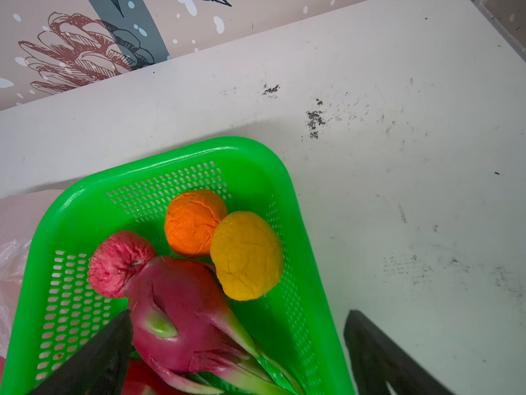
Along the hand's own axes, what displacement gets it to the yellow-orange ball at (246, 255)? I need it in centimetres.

0.5 centimetres right, 3.6 centimetres down, 8.2 centimetres forward.

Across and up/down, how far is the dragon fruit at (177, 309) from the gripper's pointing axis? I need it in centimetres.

5.3 centimetres left, 7.6 centimetres down.

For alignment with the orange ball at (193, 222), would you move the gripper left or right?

Left.

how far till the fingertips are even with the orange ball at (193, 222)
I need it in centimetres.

About 13.0 centimetres.

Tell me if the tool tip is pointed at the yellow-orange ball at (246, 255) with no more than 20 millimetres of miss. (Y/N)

N.

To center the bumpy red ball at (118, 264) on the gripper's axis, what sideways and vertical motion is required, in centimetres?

12.9 centimetres left, 7.9 centimetres down.

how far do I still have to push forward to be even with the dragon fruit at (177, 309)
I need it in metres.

About 0.065 metres.

